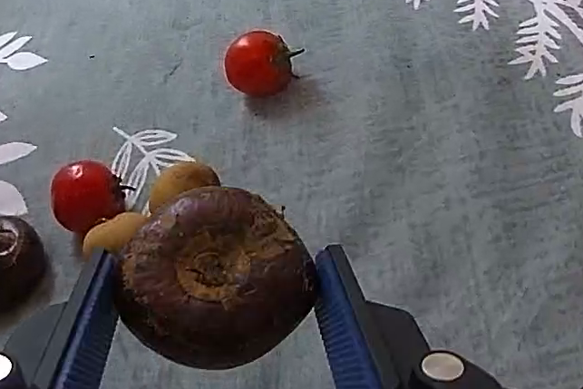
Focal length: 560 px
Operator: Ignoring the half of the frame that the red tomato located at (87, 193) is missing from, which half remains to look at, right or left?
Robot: left
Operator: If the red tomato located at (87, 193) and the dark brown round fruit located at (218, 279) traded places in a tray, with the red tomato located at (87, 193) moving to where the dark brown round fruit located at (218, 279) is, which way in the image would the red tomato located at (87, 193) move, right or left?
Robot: right
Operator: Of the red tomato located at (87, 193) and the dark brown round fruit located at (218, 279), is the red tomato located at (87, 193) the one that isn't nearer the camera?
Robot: yes
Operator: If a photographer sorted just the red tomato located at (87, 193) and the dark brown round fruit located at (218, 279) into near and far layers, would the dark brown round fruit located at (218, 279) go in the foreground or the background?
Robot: the foreground
